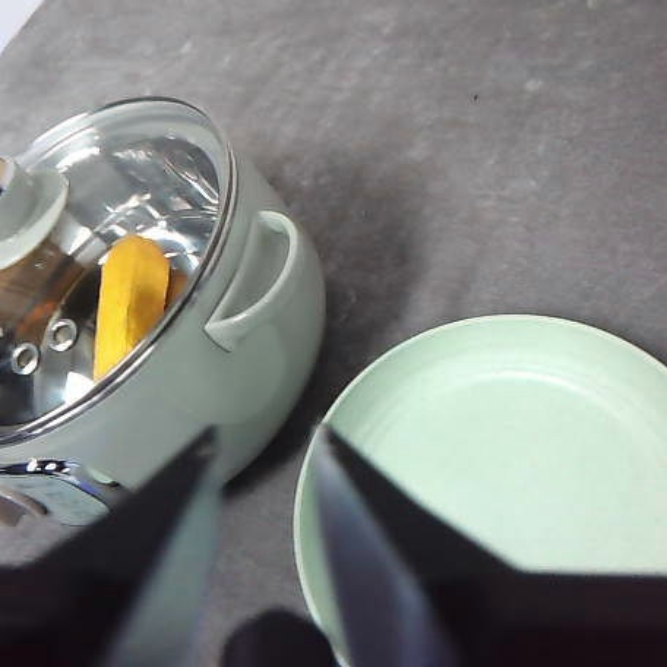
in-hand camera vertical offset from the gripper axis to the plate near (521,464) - down: 12 centimeters
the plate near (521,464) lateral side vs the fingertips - right
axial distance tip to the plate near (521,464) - 16 centimeters
